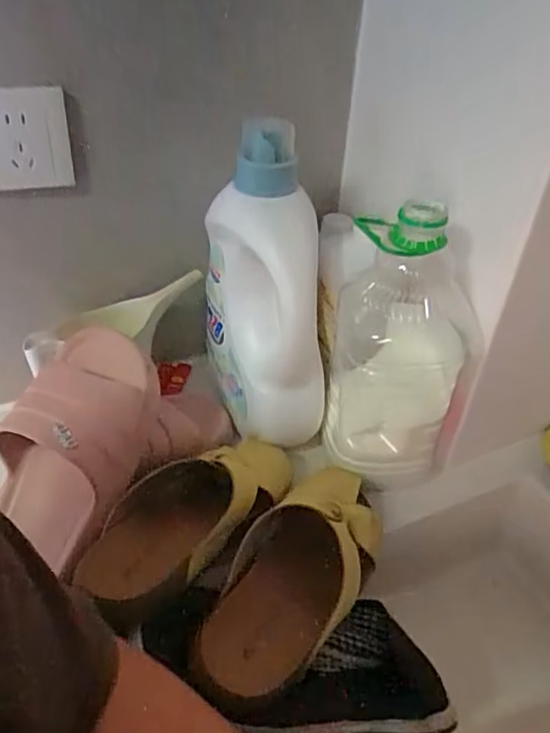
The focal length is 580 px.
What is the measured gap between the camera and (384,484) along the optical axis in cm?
59.7

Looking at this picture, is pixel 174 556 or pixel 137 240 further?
pixel 137 240

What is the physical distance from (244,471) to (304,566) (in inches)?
4.20

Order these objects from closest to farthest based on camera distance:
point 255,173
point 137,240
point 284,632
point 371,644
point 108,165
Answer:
point 284,632
point 371,644
point 255,173
point 108,165
point 137,240

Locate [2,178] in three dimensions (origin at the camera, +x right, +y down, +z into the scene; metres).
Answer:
(-0.252, -0.174, 0.537)

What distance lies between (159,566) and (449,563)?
350 millimetres

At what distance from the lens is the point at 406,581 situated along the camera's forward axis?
2.065ft

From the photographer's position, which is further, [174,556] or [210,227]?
[210,227]

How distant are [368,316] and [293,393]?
0.108 metres

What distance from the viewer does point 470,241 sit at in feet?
1.601

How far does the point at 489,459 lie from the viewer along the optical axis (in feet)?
2.135

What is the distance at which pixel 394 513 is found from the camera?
61.3 centimetres

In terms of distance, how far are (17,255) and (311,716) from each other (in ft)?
1.658

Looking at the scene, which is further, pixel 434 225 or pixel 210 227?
pixel 210 227

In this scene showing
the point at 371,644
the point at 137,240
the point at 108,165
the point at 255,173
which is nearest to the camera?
the point at 371,644

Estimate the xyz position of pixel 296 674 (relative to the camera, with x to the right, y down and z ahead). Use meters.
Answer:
(0.015, 0.220, 0.415)

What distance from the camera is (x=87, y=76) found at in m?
0.501

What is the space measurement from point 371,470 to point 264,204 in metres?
0.281

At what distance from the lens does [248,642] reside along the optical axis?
1.386ft

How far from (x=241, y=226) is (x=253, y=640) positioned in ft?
1.204

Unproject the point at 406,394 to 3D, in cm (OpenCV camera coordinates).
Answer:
(12.3, 2.6, 54.0)

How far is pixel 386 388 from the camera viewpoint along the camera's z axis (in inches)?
21.37

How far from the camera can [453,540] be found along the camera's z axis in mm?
640
